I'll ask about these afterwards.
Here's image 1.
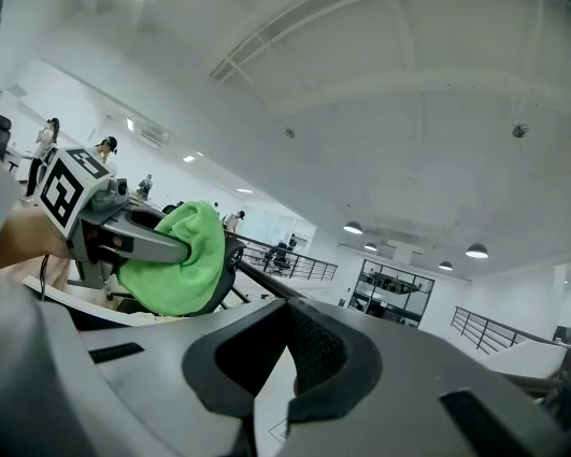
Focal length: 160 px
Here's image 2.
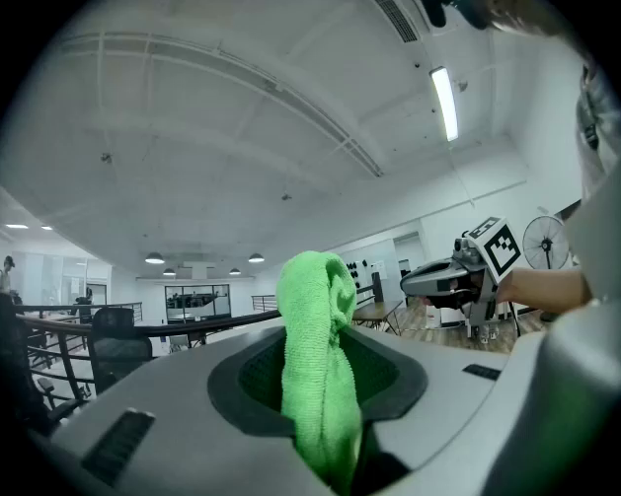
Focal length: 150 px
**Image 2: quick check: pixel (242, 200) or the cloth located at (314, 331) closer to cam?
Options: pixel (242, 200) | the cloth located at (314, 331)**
the cloth located at (314, 331)

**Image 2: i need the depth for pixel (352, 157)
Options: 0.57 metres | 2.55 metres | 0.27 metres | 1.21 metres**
2.55 metres

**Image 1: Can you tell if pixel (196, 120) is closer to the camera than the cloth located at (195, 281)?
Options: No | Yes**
No

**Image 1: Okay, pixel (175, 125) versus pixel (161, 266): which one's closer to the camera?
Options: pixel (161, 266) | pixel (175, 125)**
pixel (161, 266)

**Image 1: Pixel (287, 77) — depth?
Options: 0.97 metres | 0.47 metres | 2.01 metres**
2.01 metres

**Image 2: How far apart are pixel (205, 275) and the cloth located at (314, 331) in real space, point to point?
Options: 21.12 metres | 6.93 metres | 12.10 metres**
6.93 metres

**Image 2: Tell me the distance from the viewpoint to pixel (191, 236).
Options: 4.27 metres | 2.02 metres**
4.27 metres

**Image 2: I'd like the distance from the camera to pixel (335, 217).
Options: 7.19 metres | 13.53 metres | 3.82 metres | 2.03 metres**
3.82 metres

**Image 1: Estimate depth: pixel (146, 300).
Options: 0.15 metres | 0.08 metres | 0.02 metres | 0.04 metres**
0.15 metres

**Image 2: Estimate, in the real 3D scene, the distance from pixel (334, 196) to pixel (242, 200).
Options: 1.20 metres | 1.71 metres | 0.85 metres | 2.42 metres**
2.42 metres

